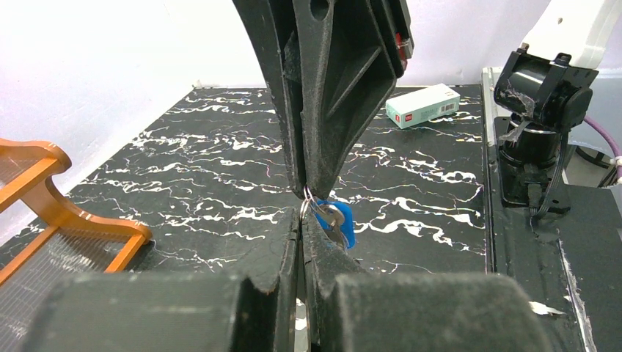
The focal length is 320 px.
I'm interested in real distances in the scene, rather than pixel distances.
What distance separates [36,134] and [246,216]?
16.79 inches

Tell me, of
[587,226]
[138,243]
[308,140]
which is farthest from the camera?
[138,243]

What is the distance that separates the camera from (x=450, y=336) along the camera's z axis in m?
0.03

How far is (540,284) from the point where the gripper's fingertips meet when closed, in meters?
0.30

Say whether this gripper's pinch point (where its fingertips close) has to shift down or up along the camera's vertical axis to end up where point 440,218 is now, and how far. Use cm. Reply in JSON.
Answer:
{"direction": "down", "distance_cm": 3.1}

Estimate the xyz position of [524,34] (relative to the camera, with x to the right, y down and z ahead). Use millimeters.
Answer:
(410, -272, 587)

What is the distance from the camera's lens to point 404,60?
6.58 inches

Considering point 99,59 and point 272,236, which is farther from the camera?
point 99,59

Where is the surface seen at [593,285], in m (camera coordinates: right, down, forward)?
(0.276, 0.102, 0.300)

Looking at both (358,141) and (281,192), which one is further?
(358,141)

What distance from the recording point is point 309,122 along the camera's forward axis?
139mm

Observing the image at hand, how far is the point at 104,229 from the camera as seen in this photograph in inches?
17.71

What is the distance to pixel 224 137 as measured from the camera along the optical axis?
2.116 ft

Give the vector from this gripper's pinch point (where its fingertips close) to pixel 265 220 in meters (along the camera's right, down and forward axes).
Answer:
(-0.054, 0.041, 0.299)

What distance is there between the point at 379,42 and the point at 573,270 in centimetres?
32.5

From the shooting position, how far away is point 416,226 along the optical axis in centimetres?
39.2

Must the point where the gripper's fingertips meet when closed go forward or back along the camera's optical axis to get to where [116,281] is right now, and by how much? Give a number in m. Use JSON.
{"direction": "back", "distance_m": 0.117}

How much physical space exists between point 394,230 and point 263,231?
0.17 meters

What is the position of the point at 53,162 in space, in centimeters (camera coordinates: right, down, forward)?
(-28.6, -1.9, 35.7)

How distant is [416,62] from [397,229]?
44.2cm

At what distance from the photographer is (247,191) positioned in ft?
1.64

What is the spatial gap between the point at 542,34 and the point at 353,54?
31.5 centimetres

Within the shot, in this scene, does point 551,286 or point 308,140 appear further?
point 551,286

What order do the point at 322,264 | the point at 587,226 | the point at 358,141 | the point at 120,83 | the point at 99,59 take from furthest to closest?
the point at 120,83, the point at 99,59, the point at 358,141, the point at 587,226, the point at 322,264

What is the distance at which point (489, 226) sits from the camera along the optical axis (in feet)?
1.23

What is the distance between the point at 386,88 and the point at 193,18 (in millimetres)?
783

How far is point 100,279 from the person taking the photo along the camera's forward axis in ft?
0.11
